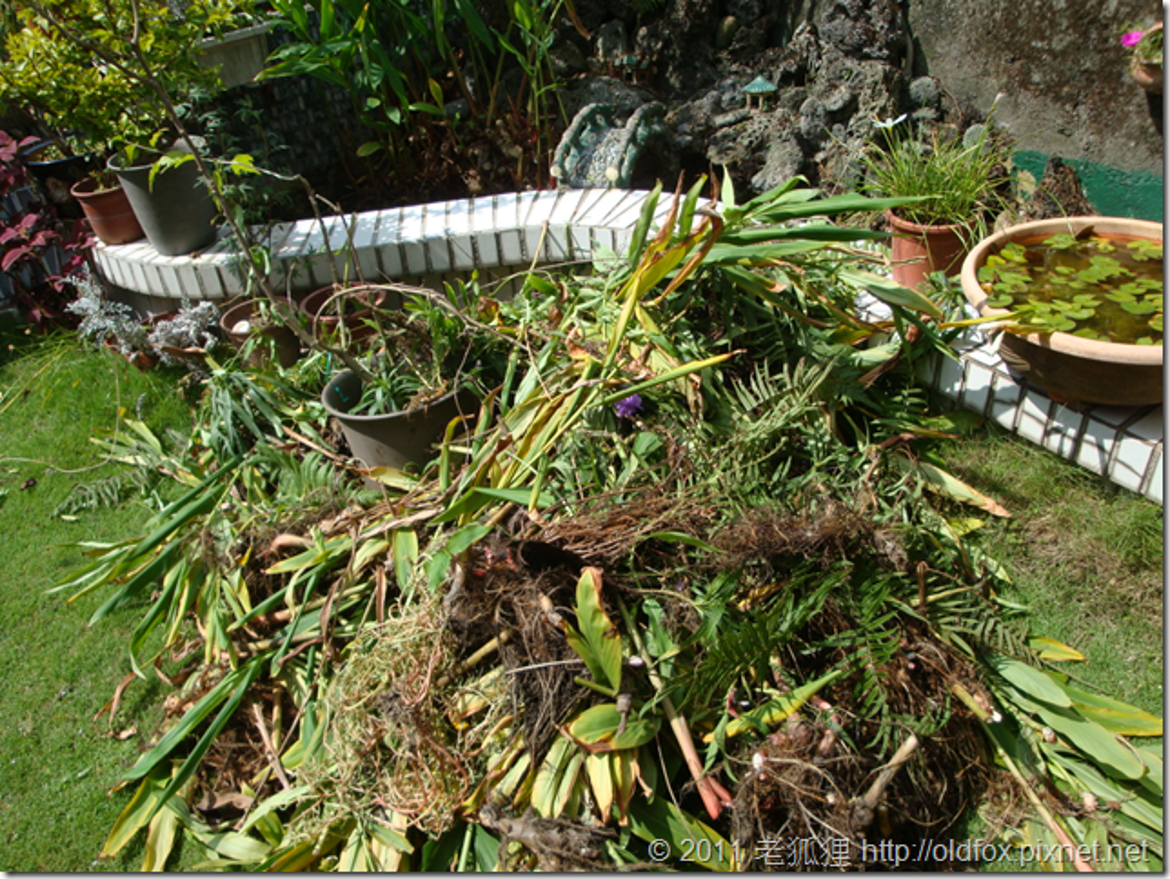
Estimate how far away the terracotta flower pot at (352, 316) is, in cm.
317.6
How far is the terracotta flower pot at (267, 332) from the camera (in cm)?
333.3
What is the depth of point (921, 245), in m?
2.869
